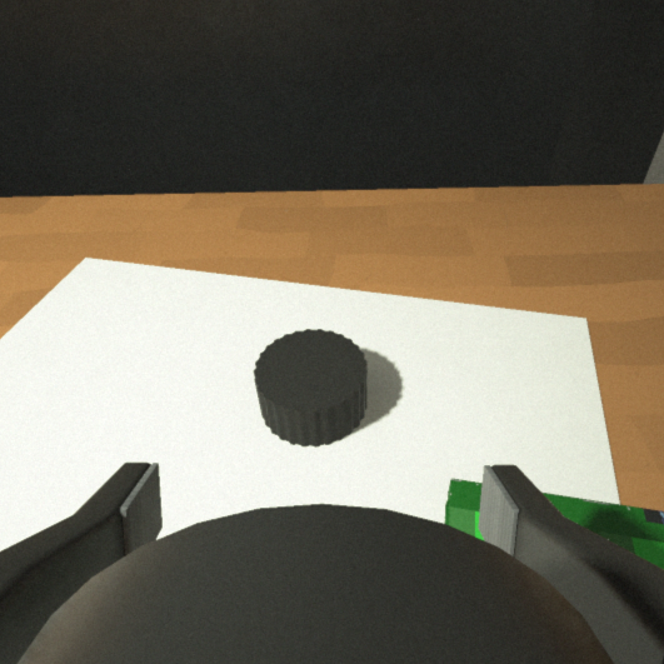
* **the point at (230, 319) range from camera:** 0.301 m
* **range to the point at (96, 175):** 0.721 m
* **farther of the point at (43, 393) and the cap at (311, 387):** the point at (43, 393)
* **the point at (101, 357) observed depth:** 0.282 m
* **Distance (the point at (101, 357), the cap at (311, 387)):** 0.131 m
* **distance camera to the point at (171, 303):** 0.315 m
